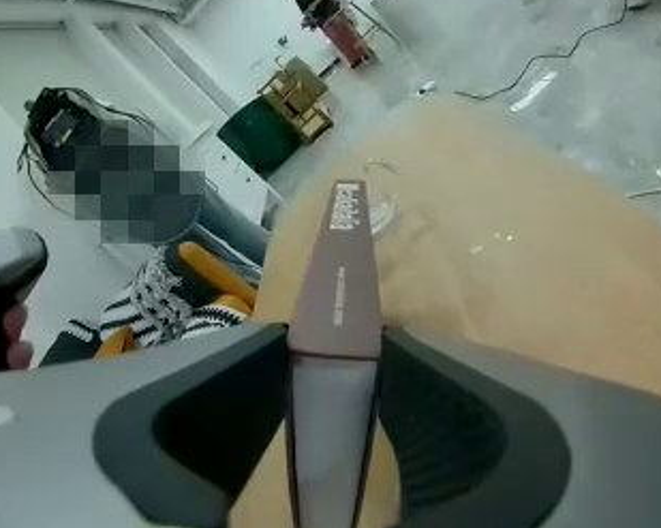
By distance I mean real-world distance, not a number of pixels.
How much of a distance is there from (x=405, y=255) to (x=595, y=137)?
0.761 metres

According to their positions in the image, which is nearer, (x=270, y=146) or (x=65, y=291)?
(x=65, y=291)

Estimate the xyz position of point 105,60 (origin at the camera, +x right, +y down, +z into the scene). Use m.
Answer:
(-1.981, -1.609, 2.115)

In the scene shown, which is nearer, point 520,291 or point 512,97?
point 520,291

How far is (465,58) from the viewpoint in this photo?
1495mm

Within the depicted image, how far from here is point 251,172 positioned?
203.9 cm

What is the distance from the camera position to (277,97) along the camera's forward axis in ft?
8.225

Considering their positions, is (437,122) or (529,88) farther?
(529,88)

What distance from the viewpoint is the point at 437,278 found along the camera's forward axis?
1.008ft

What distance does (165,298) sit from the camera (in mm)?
920

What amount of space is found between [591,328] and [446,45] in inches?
91.25

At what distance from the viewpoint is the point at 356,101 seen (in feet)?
8.110

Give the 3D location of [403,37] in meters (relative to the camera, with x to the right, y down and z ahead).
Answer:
(0.720, -2.162, 2.603)

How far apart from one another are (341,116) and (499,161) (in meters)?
2.447

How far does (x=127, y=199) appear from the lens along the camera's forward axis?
93.8 centimetres

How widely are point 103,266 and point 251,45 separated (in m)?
4.024

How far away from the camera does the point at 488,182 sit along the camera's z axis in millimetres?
321
